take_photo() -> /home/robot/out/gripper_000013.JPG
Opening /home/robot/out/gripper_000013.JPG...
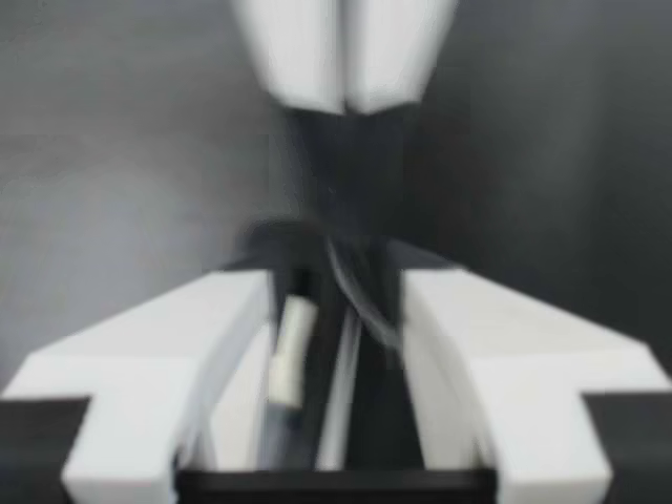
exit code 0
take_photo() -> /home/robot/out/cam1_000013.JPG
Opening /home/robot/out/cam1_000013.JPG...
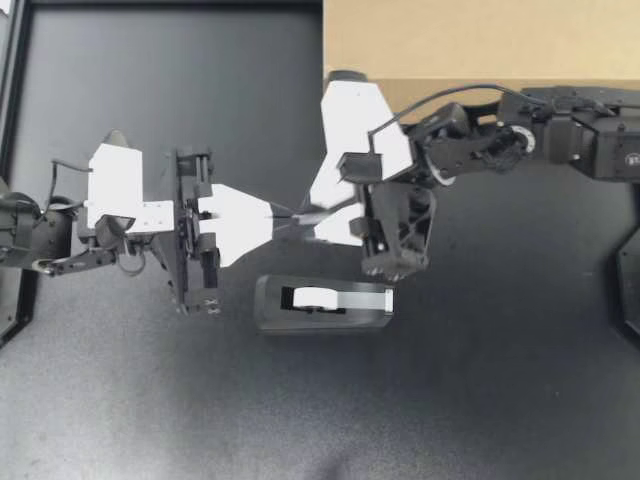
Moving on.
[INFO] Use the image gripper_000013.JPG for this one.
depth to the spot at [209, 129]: 39.7 centimeters
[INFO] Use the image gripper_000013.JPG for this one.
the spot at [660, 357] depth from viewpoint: 33.9 centimeters
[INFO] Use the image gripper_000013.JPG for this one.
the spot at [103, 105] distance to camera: 41.0 centimeters
